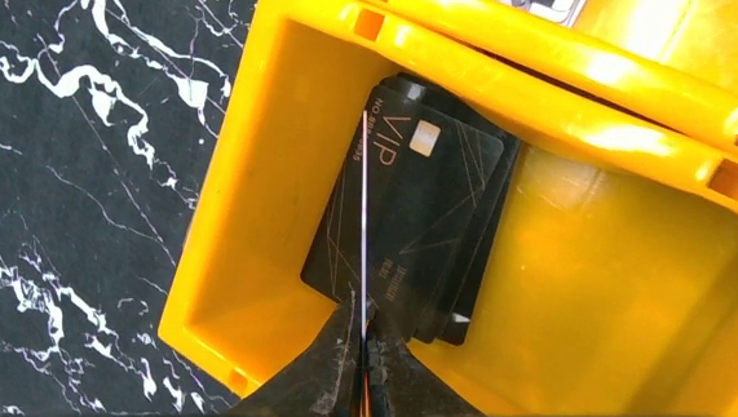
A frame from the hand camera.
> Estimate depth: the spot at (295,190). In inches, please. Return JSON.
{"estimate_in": 7.6}
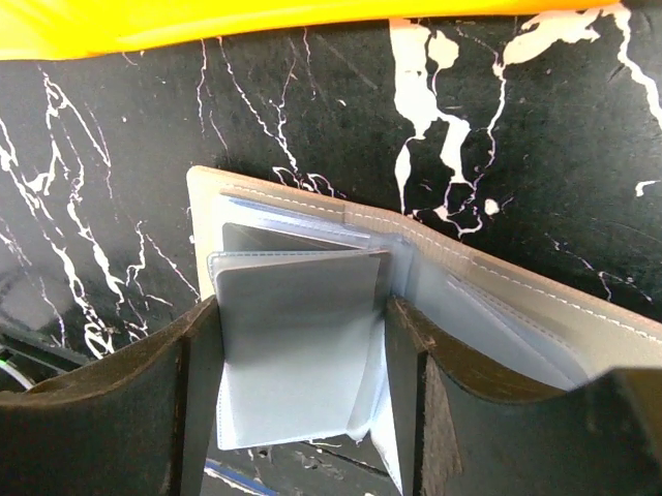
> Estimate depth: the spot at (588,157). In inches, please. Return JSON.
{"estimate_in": 4.3}
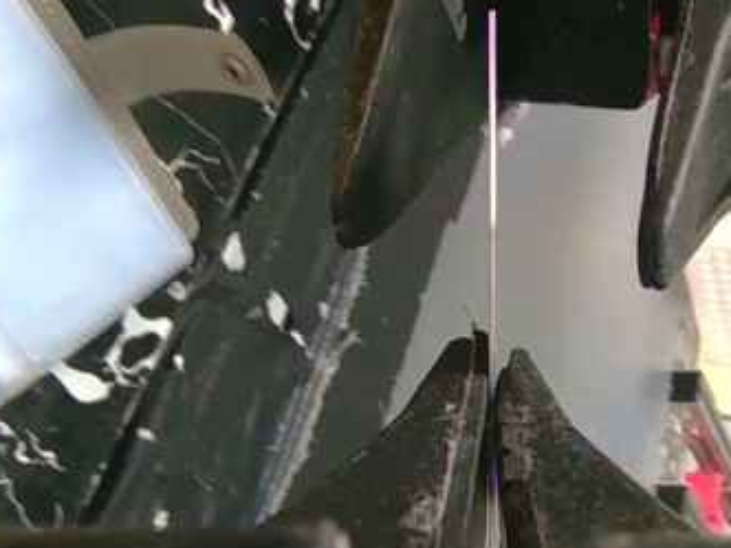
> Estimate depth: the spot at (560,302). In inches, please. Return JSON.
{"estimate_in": 23.7}
